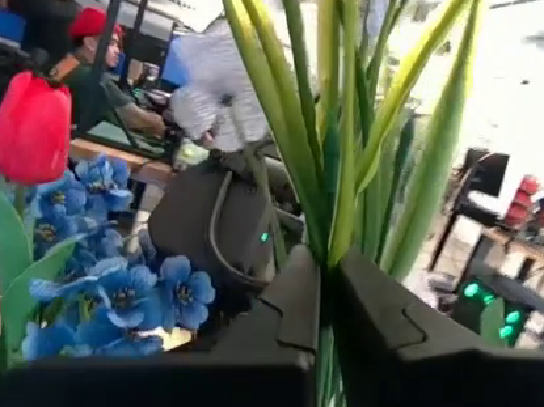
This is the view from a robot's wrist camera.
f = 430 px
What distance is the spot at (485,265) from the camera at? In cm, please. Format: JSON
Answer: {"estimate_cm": 359.8}
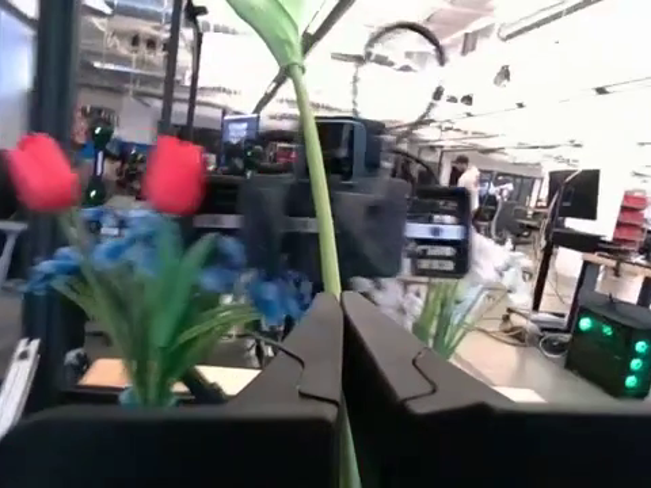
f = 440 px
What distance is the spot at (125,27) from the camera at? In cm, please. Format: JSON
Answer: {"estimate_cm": 408.6}
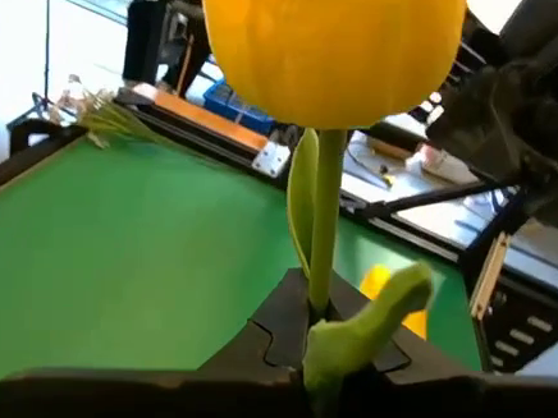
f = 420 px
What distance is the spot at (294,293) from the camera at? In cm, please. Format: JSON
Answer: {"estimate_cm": 8.8}
